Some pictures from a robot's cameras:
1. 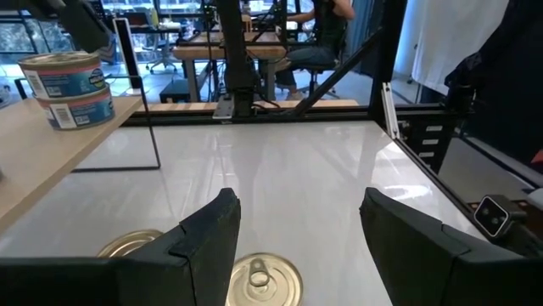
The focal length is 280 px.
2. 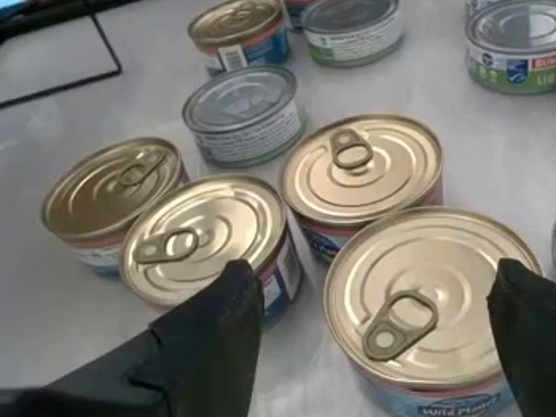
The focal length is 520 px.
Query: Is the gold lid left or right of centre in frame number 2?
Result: Right
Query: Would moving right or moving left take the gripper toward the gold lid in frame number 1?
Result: Left
